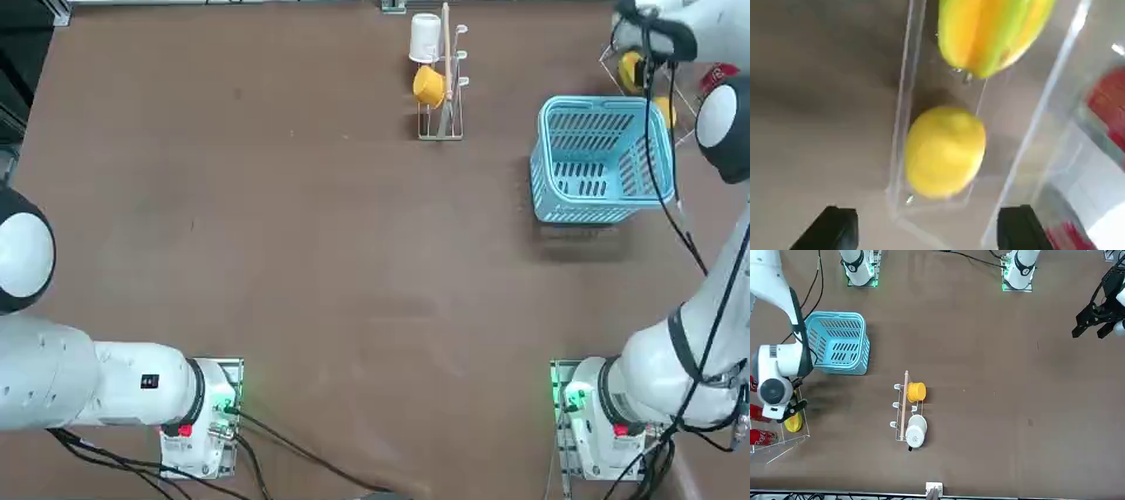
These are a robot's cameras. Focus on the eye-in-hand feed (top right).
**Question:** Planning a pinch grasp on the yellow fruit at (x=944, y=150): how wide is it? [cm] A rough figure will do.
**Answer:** 6 cm, roughly.

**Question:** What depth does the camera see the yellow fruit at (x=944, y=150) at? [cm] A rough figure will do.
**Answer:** Maybe 25 cm.

